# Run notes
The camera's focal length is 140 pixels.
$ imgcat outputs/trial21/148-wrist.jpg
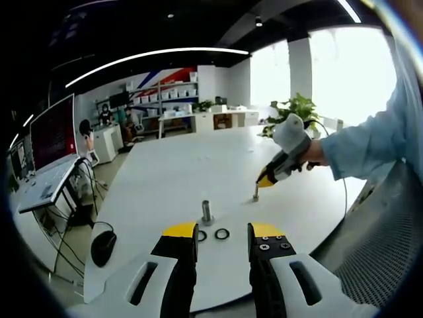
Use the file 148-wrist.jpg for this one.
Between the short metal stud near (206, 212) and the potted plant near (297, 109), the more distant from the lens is the potted plant.
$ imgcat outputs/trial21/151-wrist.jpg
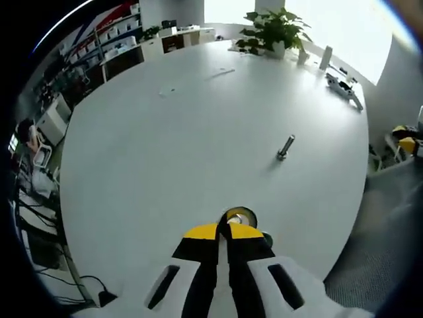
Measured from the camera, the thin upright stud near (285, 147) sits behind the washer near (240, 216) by 97 mm.
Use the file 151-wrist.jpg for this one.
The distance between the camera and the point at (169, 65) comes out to 516 mm.
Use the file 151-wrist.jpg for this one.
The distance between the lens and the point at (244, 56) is 573 mm.
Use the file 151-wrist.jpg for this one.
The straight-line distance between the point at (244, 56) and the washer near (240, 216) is 753 mm.
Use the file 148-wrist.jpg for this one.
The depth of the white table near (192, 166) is 624 mm.
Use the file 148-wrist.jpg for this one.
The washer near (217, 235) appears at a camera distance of 289 mm.
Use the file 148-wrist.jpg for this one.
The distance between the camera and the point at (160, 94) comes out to 4598 mm.
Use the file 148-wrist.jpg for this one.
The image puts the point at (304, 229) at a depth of 273 mm.
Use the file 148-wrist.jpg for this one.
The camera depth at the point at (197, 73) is 4803 mm.
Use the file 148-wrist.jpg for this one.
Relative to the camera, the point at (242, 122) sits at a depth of 3356 mm.
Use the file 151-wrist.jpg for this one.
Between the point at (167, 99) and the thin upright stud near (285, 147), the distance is 329 mm.
